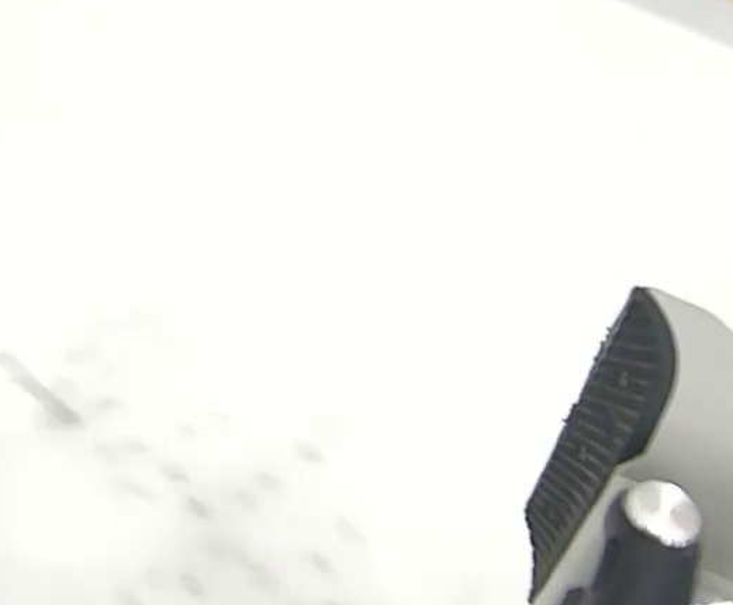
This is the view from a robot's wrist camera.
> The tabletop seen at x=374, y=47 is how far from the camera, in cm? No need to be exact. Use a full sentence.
In camera coordinates, the tabletop seen at x=374, y=47 has a depth of 36 cm.
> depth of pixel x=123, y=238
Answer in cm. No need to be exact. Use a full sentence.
Pixel x=123, y=238 has a depth from the camera of 27 cm.
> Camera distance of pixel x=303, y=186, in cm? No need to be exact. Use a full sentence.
The estimated depth of pixel x=303, y=186 from the camera is 30 cm.
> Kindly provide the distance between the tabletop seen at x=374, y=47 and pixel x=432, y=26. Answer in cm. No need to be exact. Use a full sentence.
The Euclidean distance from the tabletop seen at x=374, y=47 to pixel x=432, y=26 measures 4 cm.
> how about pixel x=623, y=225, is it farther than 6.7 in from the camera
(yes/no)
Yes.
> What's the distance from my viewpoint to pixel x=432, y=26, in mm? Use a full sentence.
From where the picture was taken, pixel x=432, y=26 is about 371 mm away.
